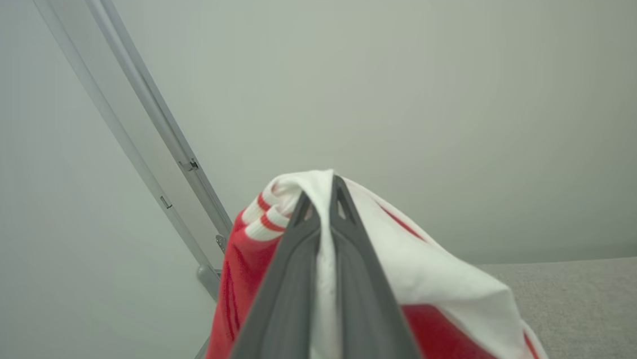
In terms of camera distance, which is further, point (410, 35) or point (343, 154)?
point (343, 154)

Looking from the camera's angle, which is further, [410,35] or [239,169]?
[239,169]

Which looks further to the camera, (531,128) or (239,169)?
(239,169)

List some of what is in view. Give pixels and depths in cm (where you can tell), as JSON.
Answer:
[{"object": "crumpled red-and-white striped fabric garment", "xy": [434, 280]}, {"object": "wall", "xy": [406, 88], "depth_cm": 42.3}]

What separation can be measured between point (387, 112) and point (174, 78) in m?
0.38

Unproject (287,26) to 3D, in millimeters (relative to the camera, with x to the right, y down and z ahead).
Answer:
(-47, -231, 407)

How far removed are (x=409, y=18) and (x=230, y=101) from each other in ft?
1.03

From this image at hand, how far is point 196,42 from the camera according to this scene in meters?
0.44

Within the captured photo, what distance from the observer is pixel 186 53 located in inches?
17.82

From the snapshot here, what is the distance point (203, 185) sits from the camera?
0.57 m

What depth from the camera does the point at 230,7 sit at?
0.41 meters

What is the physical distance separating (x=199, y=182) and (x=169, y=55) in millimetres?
245

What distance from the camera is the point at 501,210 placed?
0.48 metres

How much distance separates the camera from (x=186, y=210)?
24.69 inches

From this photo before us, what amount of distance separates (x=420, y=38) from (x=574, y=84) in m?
0.23

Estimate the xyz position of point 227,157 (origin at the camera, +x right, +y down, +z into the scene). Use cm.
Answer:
(-17.8, -4.3, 53.9)

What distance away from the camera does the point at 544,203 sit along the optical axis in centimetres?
45.1

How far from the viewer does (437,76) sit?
408 millimetres
